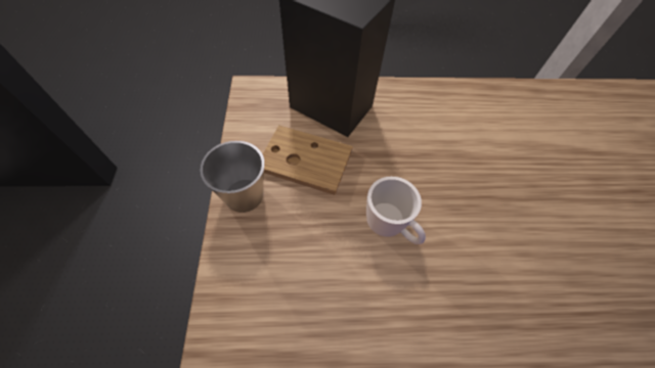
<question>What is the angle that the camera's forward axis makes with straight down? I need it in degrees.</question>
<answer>about 31°</answer>
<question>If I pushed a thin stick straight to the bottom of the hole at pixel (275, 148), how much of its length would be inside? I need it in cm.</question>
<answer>about 1.2 centimetres</answer>
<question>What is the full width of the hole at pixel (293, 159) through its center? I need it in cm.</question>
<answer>about 2.5 centimetres</answer>
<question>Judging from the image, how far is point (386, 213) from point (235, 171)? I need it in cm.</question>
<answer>about 25.0 centimetres</answer>
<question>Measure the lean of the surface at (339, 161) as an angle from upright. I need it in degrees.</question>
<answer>about 89°</answer>
